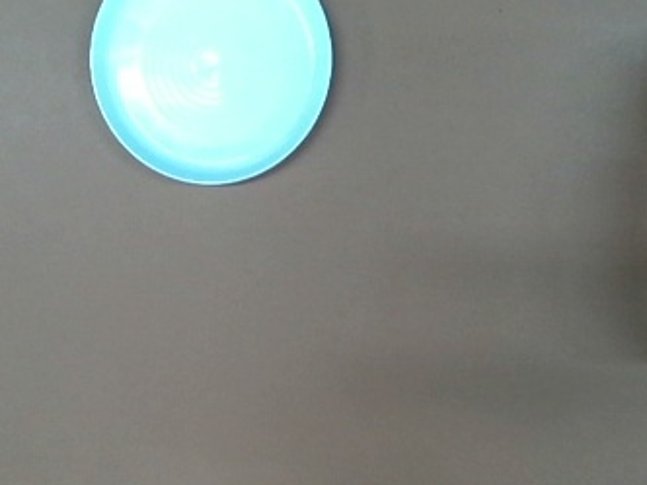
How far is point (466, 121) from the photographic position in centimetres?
60.9

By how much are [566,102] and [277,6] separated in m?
0.234

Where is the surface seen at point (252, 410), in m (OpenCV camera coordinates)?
(-0.061, 0.143, 0.631)

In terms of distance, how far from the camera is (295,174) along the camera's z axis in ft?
2.001

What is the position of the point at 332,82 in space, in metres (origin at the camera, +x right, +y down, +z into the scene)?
(0.005, -0.123, 0.602)

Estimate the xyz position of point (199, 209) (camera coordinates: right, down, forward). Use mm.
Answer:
(-101, -26, 611)

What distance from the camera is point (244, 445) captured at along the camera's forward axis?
2.082 feet

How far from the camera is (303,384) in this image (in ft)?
2.067

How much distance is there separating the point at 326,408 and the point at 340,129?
0.230 m

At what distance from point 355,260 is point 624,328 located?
0.226m

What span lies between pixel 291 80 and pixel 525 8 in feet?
0.605

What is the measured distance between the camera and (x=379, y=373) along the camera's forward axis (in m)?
0.631

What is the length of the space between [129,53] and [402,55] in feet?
0.692

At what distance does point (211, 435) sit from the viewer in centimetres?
63.3

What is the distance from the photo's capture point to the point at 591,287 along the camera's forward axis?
24.69 inches

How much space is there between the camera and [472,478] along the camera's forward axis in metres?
0.644

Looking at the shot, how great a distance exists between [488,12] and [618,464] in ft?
1.262

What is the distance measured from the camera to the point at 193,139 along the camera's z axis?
599mm
